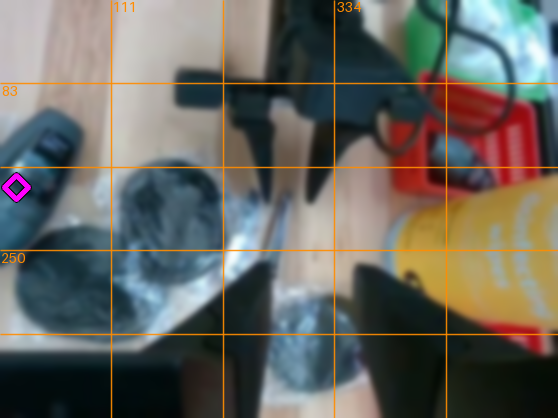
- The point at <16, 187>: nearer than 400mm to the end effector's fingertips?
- yes
